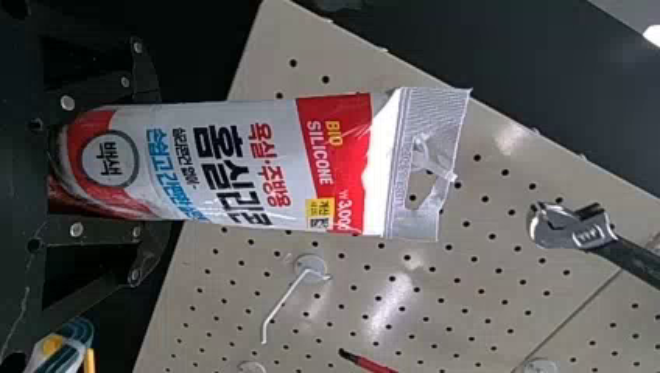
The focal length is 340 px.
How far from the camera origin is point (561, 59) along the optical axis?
274mm

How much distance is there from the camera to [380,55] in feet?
0.868

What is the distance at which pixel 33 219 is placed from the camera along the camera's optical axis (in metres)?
0.079

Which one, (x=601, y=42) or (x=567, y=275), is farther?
(x=567, y=275)

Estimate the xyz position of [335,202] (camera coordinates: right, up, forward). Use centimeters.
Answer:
(0.1, -0.4, 8.6)

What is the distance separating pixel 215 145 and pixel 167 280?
33.8 cm

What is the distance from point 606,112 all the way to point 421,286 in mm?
228

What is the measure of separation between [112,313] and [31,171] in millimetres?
422

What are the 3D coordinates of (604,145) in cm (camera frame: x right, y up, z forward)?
(24.2, 3.5, 29.4)

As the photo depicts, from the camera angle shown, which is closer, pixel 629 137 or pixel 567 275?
pixel 629 137

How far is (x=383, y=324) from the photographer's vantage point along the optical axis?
0.366m

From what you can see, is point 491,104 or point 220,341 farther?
point 220,341

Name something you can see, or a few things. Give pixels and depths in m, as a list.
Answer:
- pegboard (397,283): 0.345 m

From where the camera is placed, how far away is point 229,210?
92 millimetres

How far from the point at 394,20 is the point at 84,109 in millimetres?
240

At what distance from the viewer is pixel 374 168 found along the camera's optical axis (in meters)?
0.084

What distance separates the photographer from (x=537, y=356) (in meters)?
0.369

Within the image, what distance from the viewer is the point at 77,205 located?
0.104 meters
